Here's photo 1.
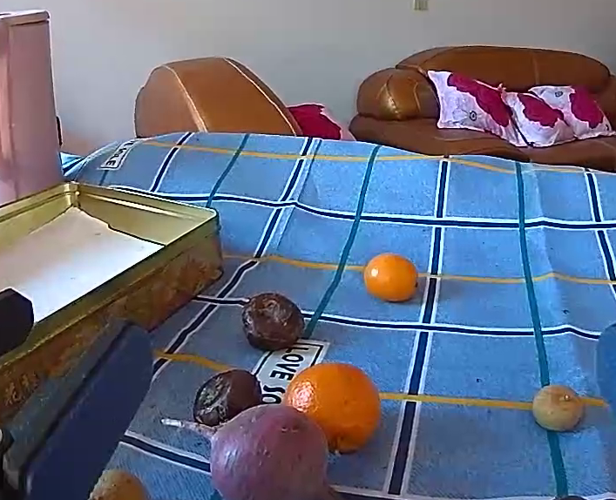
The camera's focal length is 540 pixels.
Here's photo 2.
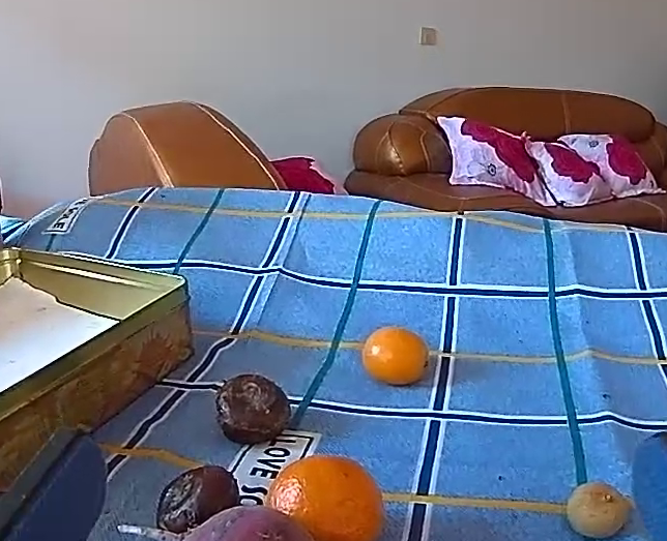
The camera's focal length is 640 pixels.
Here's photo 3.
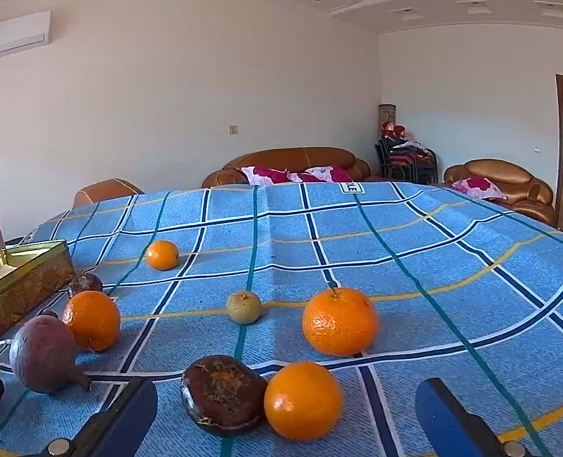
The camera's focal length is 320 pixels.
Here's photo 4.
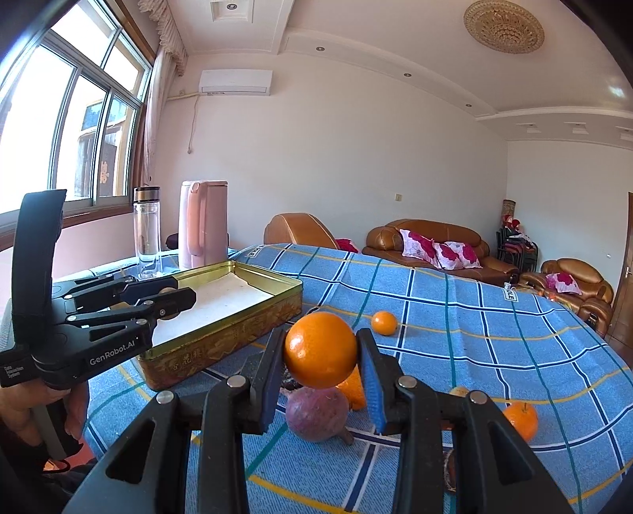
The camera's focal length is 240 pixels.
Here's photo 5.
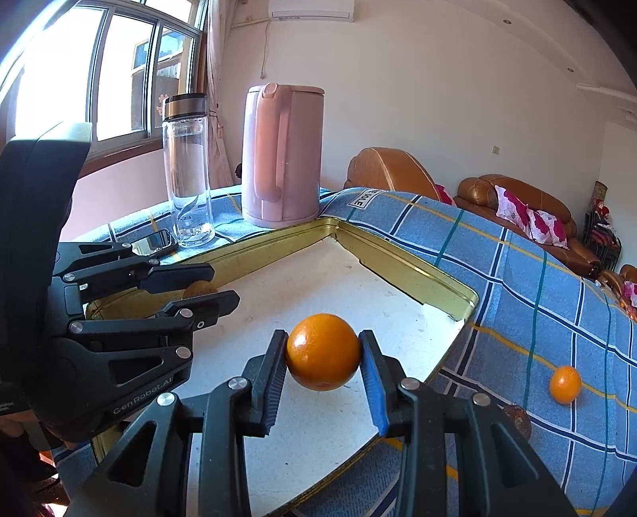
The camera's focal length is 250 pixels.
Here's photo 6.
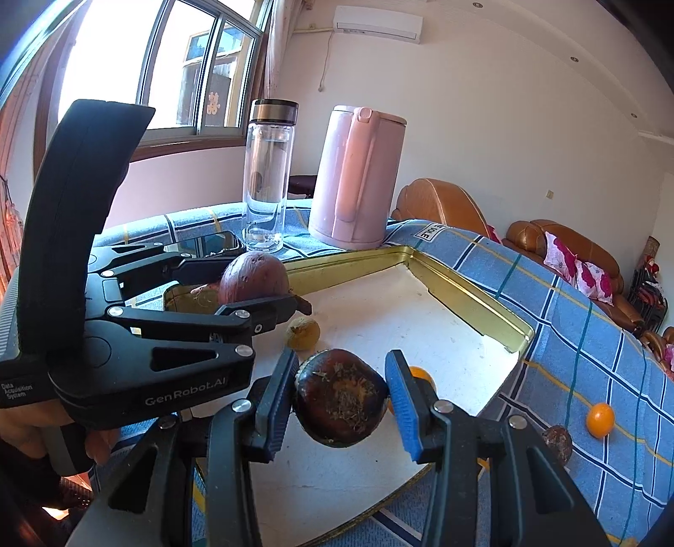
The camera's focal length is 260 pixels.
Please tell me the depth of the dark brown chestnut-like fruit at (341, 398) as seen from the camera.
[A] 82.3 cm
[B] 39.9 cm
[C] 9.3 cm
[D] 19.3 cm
[C]
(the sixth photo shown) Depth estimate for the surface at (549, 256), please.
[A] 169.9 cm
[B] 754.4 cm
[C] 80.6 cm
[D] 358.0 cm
[A]
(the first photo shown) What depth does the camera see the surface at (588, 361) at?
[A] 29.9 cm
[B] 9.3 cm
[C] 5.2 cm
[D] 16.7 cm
[A]
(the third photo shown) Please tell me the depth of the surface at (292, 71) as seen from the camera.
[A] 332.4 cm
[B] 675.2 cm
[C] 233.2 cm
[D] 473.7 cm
[A]
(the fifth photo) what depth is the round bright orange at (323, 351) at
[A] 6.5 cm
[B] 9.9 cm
[B]
